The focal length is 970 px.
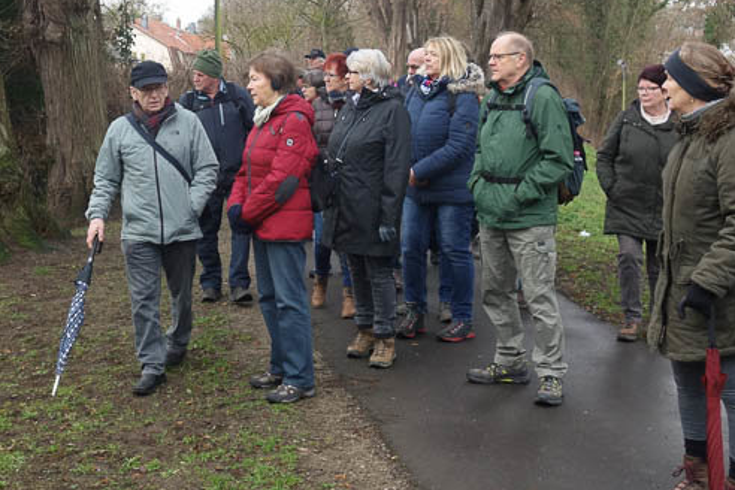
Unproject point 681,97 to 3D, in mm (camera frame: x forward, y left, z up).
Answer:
(4011, -1249, 597)

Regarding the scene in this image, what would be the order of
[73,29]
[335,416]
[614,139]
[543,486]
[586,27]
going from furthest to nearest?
[586,27] → [73,29] → [614,139] → [335,416] → [543,486]

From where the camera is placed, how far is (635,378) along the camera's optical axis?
20.0 feet

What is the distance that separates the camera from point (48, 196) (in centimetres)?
1270

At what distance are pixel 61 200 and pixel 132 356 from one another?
6.79m

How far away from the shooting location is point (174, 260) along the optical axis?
18.7ft

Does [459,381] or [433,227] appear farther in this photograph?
[433,227]

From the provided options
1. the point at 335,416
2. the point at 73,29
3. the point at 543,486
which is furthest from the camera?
the point at 73,29

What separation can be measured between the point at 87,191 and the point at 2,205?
3.43 metres

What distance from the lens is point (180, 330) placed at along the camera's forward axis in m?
6.10

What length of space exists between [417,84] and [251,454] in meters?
3.31

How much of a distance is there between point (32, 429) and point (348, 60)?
2875mm

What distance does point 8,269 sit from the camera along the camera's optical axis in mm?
9072

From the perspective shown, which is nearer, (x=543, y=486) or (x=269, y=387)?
(x=543, y=486)

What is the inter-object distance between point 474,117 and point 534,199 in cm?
129

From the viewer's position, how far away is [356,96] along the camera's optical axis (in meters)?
6.10

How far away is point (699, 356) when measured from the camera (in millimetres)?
3987

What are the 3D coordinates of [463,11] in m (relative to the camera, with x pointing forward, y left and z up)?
(35.57, -3.52, 8.58)

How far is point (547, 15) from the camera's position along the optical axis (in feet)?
115

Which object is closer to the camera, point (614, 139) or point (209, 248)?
point (614, 139)

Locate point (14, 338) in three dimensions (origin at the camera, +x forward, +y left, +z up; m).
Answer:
(6.95, 2.57, -0.68)

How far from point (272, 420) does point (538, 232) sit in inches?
69.9

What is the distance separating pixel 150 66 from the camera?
18.6ft
